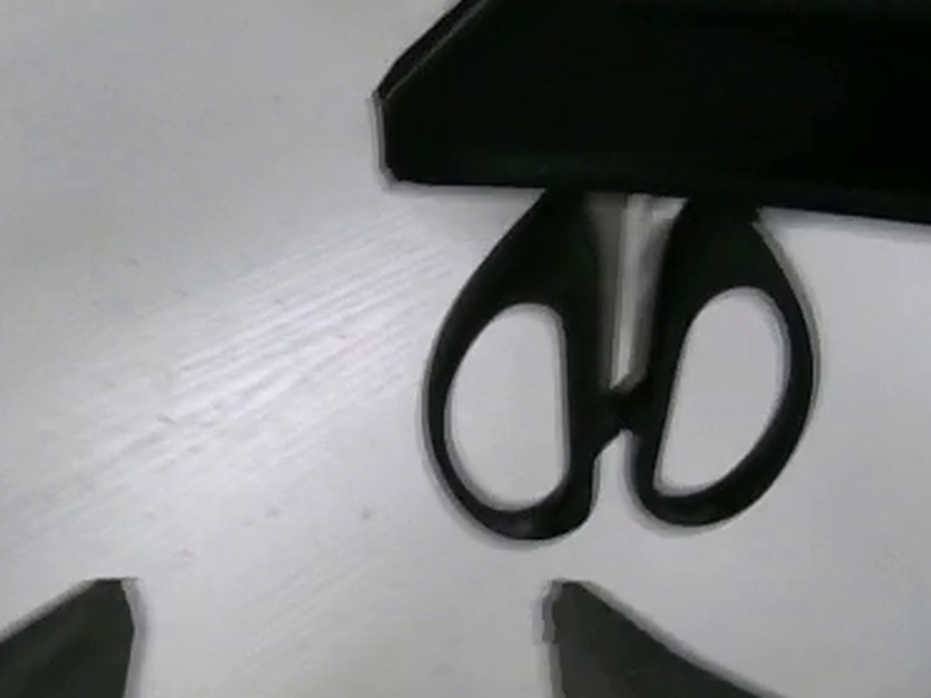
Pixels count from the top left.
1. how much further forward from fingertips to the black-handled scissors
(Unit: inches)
1.5 inches
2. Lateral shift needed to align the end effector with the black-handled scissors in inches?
1.3 inches right
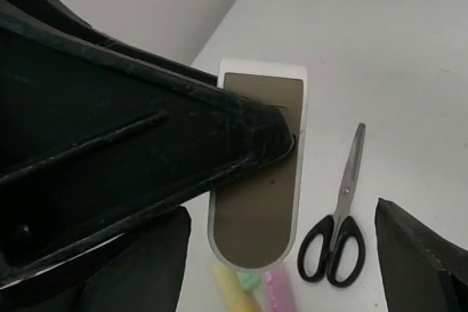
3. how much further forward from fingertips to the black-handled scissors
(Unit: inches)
5.0 inches
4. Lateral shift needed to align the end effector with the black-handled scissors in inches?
1.6 inches right
